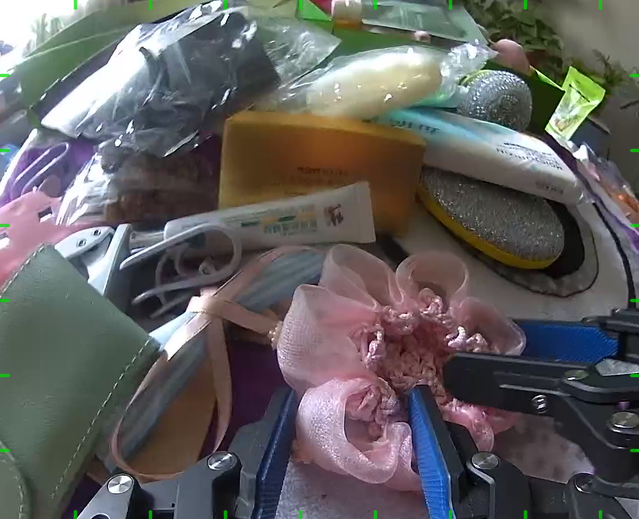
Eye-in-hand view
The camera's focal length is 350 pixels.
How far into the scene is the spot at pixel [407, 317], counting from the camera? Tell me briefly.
Somewhere near 11.5 cm.
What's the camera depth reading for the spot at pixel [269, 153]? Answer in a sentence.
It's roughly 15.1 cm from the lens.
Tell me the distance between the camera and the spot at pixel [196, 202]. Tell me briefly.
About 16.5 cm.
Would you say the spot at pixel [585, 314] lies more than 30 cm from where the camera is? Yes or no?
No.
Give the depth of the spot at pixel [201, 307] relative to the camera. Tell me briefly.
Close to 11.6 cm.
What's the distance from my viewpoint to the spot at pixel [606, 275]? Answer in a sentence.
It's 19.9 cm away.
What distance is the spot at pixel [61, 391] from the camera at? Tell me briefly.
Roughly 8.3 cm from the viewpoint.
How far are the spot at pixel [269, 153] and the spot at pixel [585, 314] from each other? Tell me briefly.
Approximately 20.2 cm.
